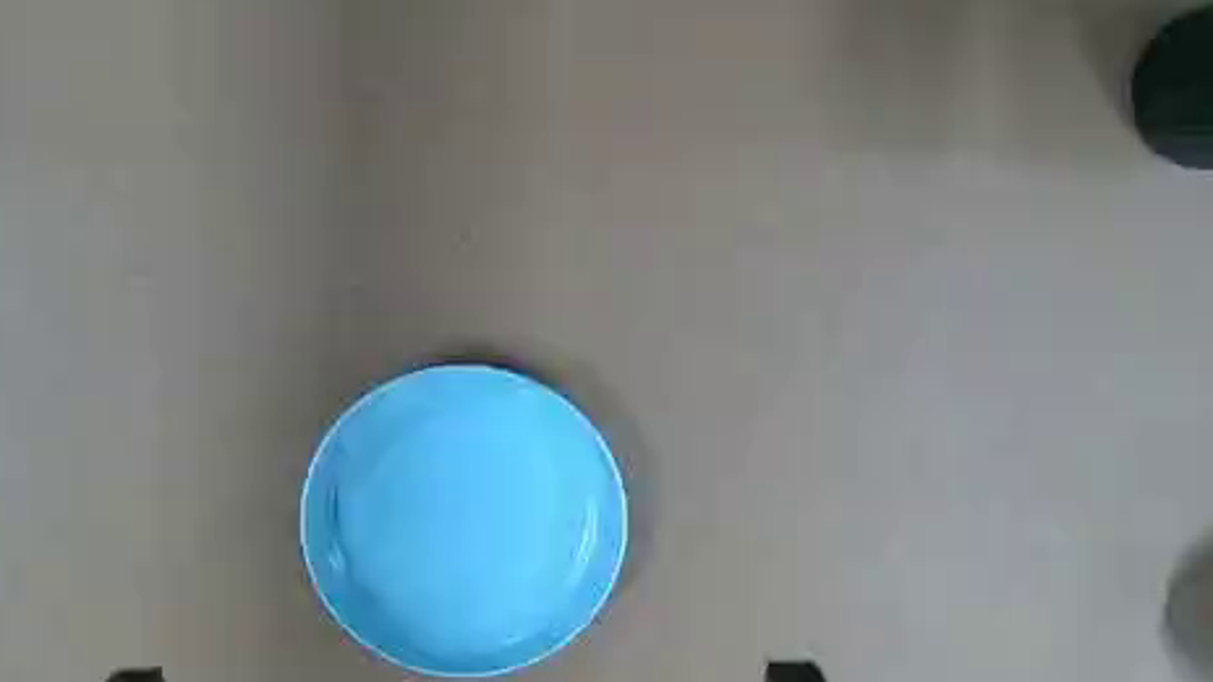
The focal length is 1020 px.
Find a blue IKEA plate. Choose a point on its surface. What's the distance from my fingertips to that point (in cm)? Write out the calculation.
Where the fingertips would meet: pixel (476, 670), depth ≈ 15.6 cm
Blue IKEA plate: pixel (461, 500), depth ≈ 63.2 cm
Forward = object depth − fingertip depth = 63.2 − 15.6 = 47.6 cm
Right of the fingertips ≈ -3.5 cm
Down from the fingertips ≈ 6.1 cm
Total distance = √(forward² + right² + down²) = √(47.6² + (-3.5)² + 6.1²) = 48.1 cm
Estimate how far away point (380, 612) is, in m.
0.637
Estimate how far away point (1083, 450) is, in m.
0.638
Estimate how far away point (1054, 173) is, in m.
0.612
